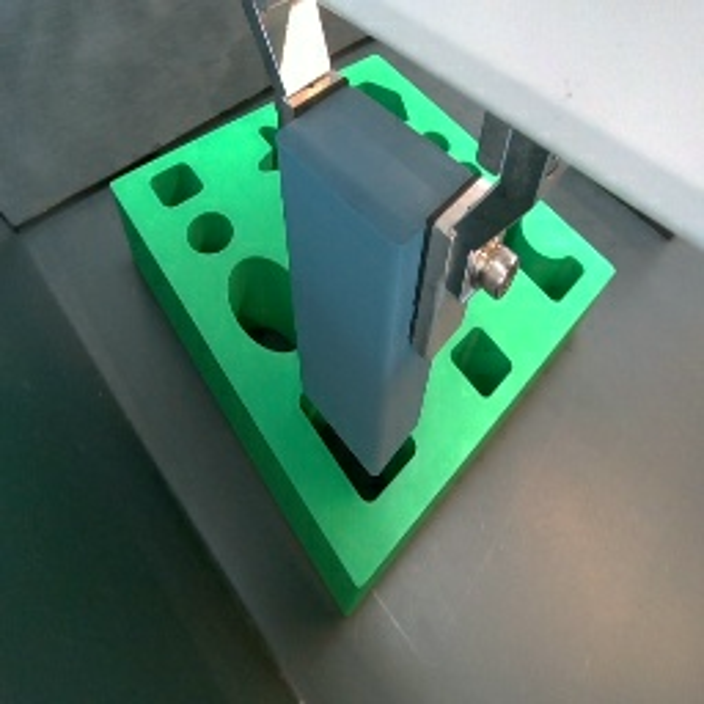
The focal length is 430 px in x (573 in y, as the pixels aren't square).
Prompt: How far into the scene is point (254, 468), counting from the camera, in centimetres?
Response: around 24.3 cm

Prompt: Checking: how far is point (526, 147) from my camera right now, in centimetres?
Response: around 9.4 cm

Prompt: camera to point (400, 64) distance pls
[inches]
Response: around 18.1 in

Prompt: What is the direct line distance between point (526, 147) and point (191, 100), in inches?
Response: around 13.3 in

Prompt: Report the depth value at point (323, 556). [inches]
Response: around 7.9 in

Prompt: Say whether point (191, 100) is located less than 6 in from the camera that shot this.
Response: no

